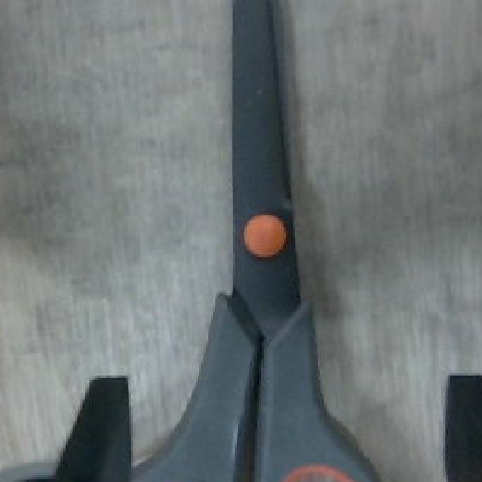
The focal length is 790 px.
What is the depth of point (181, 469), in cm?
17.9
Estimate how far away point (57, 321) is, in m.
0.199
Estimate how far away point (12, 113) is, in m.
0.195
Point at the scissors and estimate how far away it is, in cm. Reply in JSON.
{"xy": [259, 387], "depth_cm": 18.5}
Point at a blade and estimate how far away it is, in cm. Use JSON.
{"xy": [266, 283], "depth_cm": 18.2}
